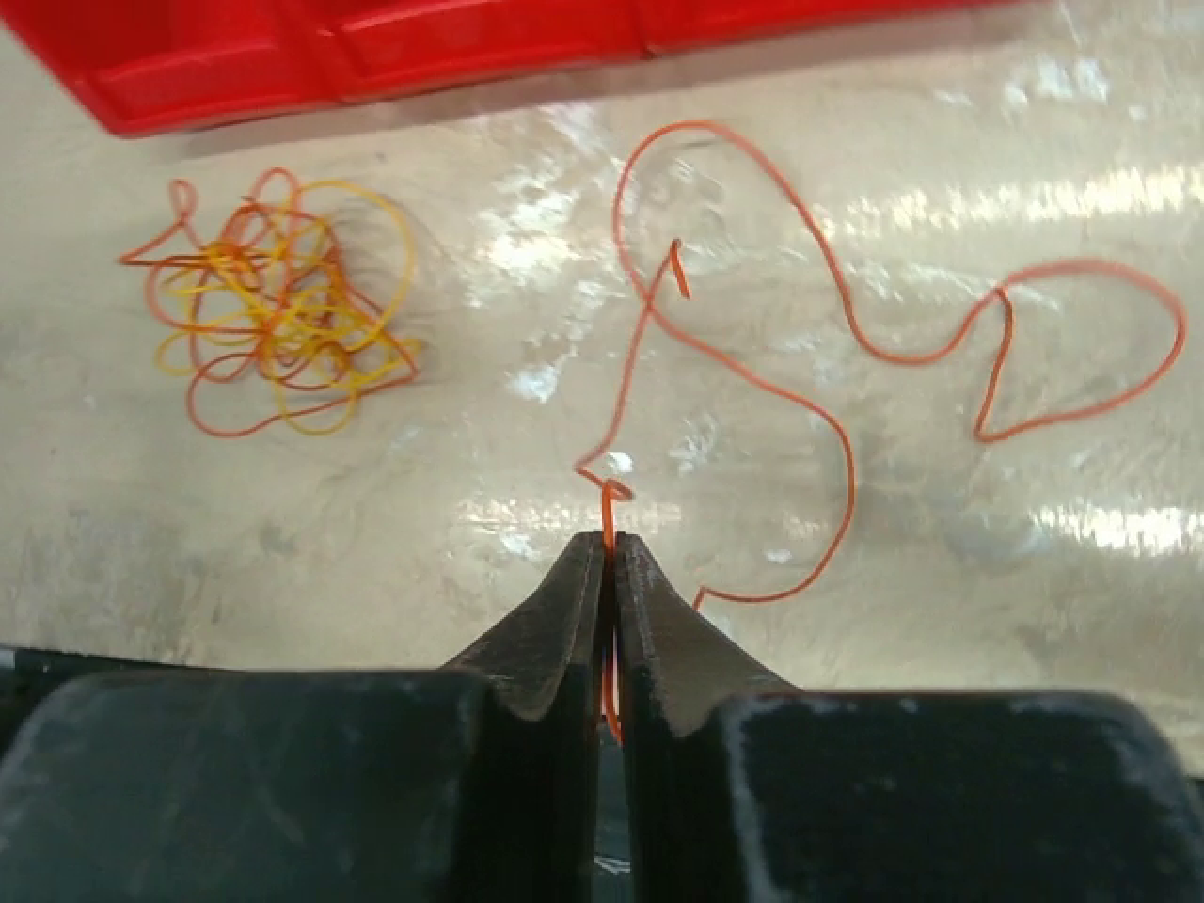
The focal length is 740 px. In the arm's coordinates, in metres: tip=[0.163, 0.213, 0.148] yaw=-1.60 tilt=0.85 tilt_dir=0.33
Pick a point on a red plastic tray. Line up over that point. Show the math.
Red plastic tray: at (147, 64)
Going straight down, the gripper lands at: (750, 476)
Gap right in the image ≈ -0.227 m
Gap up in the image ≈ 0.157 m
Image right, in the arm's axes = (cos(yaw), sin(yaw)) = (cos(-1.60), sin(-1.60)) = (-0.029, -1.000)
Image up, in the arm's axes = (-sin(yaw), cos(yaw)) = (1.000, -0.029)
Move = gap right * image right + gap up * image up = -0.227 * (-0.029, -1.000) + 0.157 * (1.000, -0.029) = (0.164, 0.222) m
New position = tip + move = (0.163, 0.213) + (0.164, 0.222) = (0.327, 0.435) m
Length of the move = sqrt(0.164^2 + 0.222^2) = 0.276 m
Lined up before the move (within 0.02 m)? 0.276 >= 0.02, so no
